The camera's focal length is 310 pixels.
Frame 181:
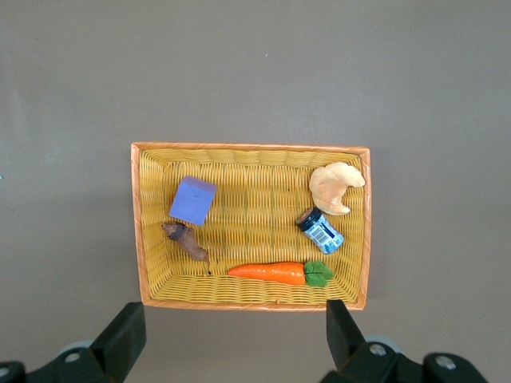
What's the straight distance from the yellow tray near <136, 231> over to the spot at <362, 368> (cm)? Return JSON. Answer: {"result_cm": 48.1}
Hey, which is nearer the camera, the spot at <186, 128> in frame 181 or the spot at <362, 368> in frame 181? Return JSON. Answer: {"result": "spot at <362, 368> in frame 181"}
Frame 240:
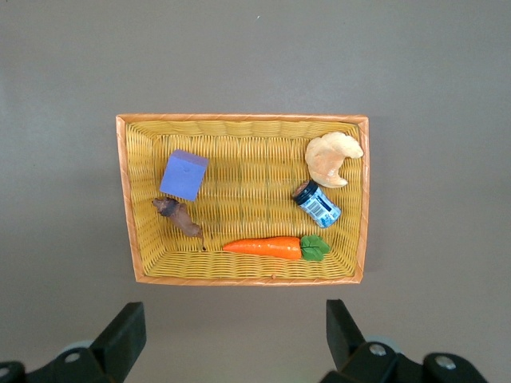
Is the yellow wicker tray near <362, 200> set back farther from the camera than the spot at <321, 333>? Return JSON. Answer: {"result": false}
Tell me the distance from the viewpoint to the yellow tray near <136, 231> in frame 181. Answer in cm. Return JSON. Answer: {"result_cm": 51.5}
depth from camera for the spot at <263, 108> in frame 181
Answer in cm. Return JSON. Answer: {"result_cm": 56.2}
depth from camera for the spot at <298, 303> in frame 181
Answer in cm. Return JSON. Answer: {"result_cm": 54.6}
